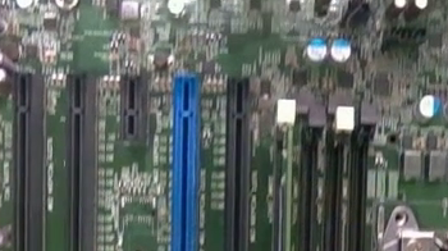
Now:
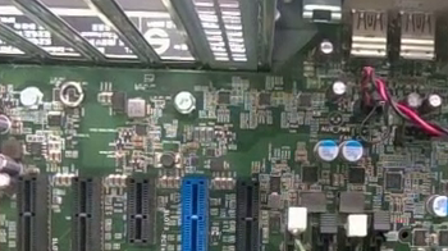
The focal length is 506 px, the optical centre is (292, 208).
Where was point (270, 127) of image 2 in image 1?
[261, 31]
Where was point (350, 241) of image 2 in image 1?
[338, 139]
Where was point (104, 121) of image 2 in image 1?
[98, 23]
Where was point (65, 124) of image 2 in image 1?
[61, 27]
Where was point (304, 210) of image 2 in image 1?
[292, 103]
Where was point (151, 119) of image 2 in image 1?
[144, 22]
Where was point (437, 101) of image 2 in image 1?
[423, 2]
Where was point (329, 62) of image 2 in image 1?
out of view
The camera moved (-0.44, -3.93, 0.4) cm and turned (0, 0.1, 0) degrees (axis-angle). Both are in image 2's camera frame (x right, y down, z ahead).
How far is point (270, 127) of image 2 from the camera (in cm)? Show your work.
In image 1: (261, 31)
Lens distortion: small
With the camera's turn undone = (261, 31) rotated by (0, -0.1, 0) degrees = (260, 31)
Shift in y = 31 − 127 = -96 px
Pixels from centre = 31 − 208 = -177 px
Depth = (focal length × move down − pixels from centre × move ahead) ÷ shift = (506 × (-3.93) − (-177) × 0.4) ÷ (-96) = (-1988.58 − (-70.8)) ÷ (-96) = -1917.78 ÷ (-96) = 20.0 cm
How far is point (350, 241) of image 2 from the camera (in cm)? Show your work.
In image 1: (338, 139)
Lens distortion: small
With the camera's turn undone = (338, 139) rotated by (0, -0.1, 0) degrees = (337, 139)
Shift in y = 139 − 241 = -102 px
Pixels from centre = 139 − 208 = -69 px
Depth = (focal length × move down − pixels from centre × move ahead) ÷ shift = (506 × (-3.93) − (-69) × 0.4) ÷ (-102) = (-1988.58 − (-27.6)) ÷ (-102) = -1960.98 ÷ (-102) = 19.2 cm
